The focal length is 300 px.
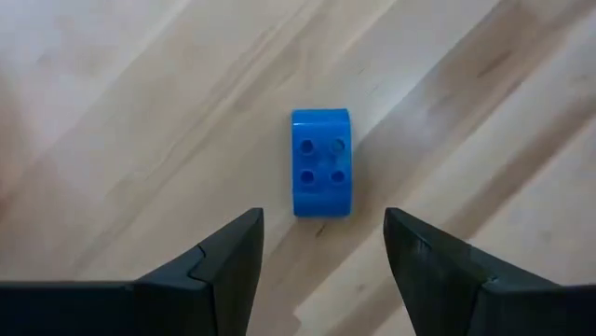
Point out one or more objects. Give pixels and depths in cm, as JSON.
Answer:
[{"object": "rounded blue block", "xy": [320, 163], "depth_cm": 16.3}]

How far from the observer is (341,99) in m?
0.183

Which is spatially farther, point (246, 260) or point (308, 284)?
point (308, 284)

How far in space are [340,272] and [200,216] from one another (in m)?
0.092

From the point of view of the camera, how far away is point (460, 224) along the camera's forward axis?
182mm

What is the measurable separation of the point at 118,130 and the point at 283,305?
14.9 centimetres

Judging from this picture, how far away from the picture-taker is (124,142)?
0.609 feet

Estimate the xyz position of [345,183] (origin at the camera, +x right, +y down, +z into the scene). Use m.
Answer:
(0.024, 0.007, 0.164)

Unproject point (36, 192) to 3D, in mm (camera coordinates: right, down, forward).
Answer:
(-165, 14, 187)

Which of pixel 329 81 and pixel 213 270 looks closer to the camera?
pixel 213 270

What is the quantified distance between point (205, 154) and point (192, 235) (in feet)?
0.166

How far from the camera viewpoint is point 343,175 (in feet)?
0.536

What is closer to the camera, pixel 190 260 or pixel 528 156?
pixel 190 260

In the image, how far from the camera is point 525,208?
0.182m

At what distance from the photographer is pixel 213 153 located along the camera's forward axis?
18.5cm

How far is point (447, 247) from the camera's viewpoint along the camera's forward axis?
0.074m

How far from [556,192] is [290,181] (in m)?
0.162

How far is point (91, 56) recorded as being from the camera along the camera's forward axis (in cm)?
18.6
